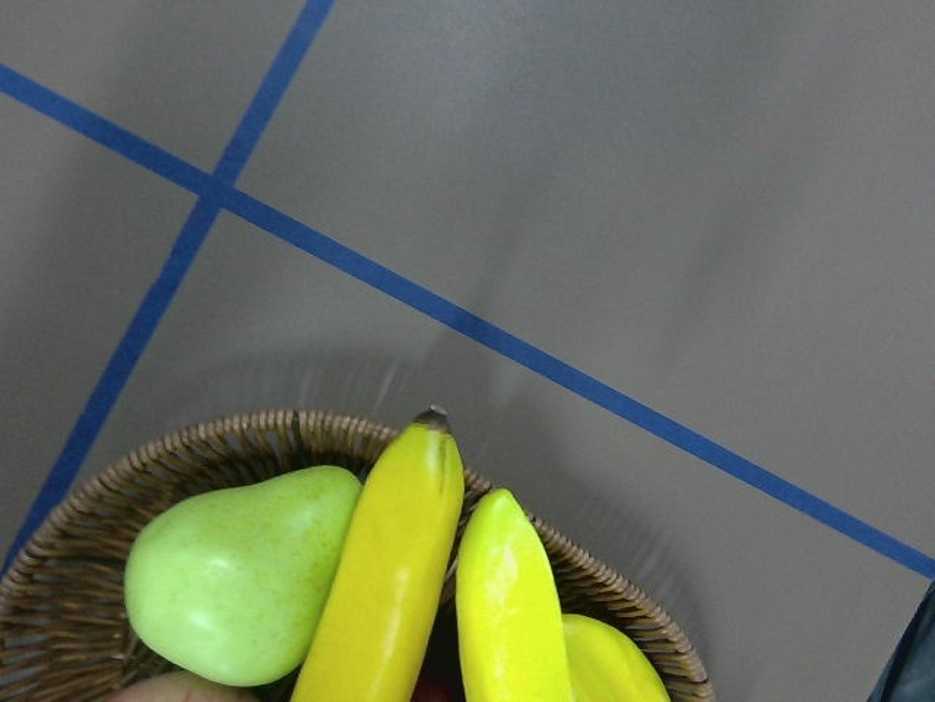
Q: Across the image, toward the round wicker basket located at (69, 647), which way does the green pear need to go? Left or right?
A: left
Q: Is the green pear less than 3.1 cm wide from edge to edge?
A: no
